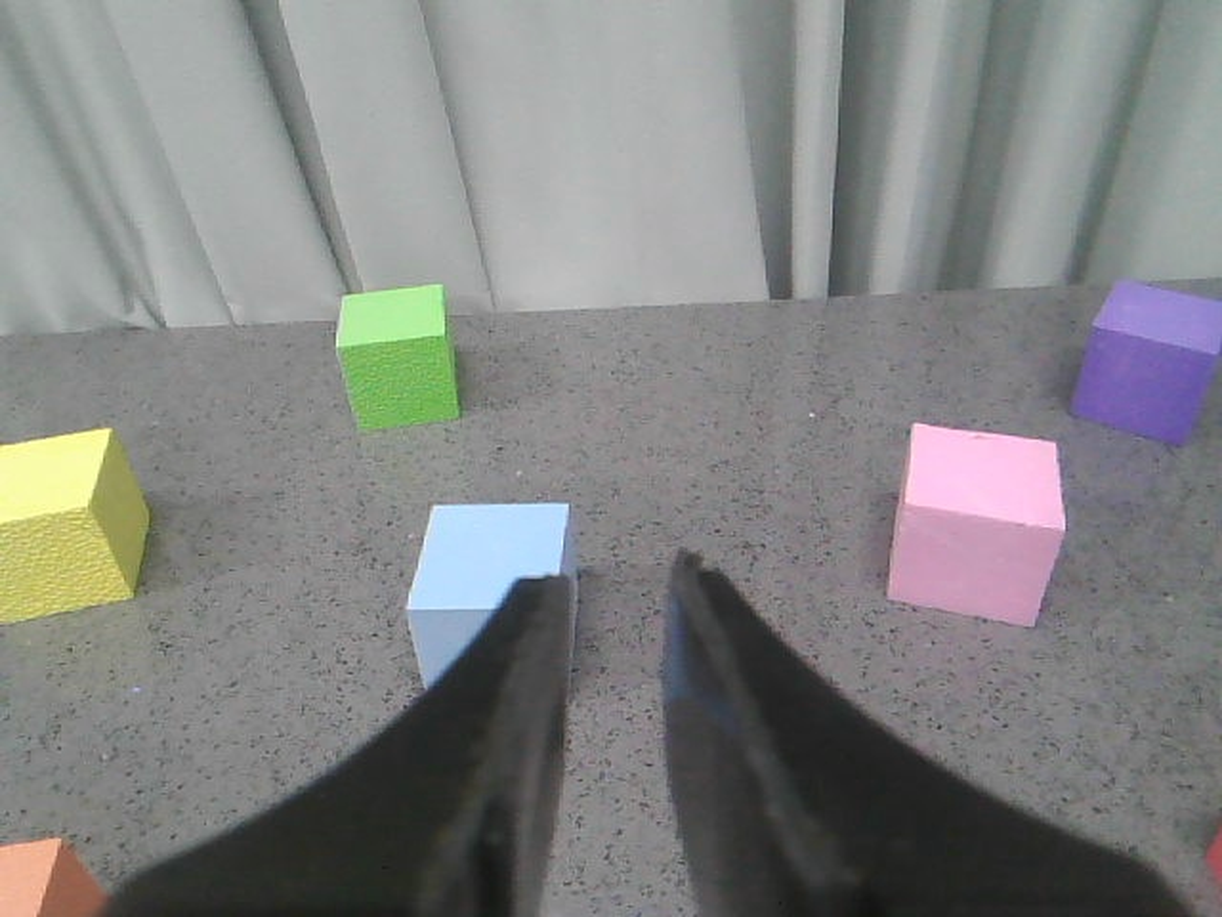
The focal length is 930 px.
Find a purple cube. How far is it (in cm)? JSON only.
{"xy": [1156, 339], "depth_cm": 48.9}
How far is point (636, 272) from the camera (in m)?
0.657
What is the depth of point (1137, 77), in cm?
61.6
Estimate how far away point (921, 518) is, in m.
0.398
